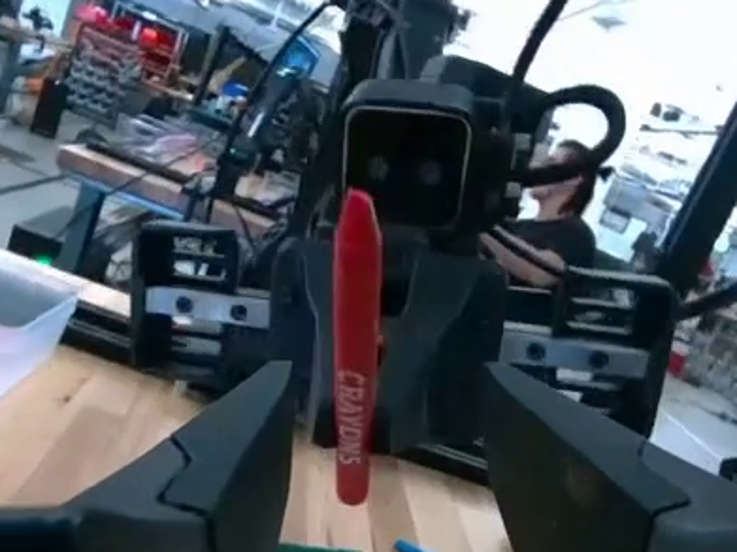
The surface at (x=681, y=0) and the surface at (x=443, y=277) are 487.3 centimetres apart.
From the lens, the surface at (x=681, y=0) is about 421.1 centimetres away.
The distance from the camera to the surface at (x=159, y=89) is 482.3 centimetres.
